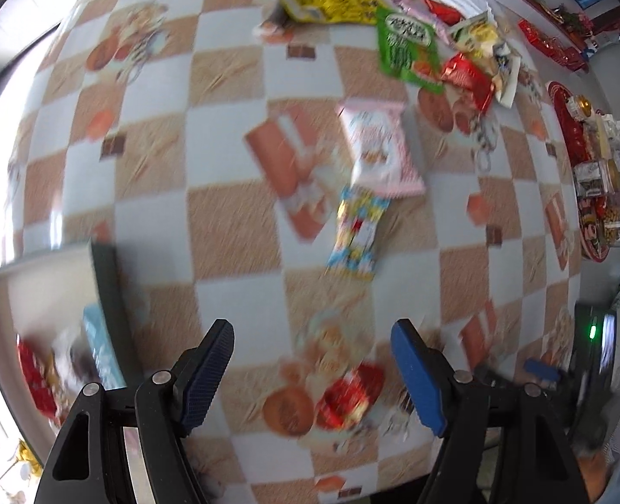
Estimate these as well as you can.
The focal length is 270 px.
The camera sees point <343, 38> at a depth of 196 mm.
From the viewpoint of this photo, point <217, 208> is 180 mm away.
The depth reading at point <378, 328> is 199 mm.
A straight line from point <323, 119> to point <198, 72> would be 117 mm long.
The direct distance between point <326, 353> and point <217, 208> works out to 134 mm.
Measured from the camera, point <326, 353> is 192 mm away.
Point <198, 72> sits 175 mm from the camera.
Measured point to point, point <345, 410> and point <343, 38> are 327 mm apart.
